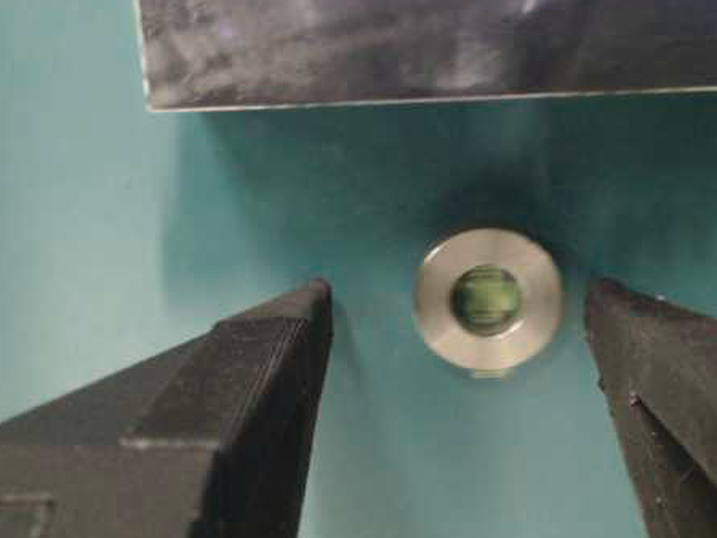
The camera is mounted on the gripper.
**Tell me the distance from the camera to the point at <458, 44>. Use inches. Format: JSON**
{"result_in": 5.3}

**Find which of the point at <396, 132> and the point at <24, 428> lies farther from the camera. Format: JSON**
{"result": "point at <396, 132>"}

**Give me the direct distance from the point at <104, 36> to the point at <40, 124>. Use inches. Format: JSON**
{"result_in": 0.7}

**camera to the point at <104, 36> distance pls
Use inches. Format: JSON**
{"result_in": 6.3}

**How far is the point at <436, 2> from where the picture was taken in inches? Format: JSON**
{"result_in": 5.2}

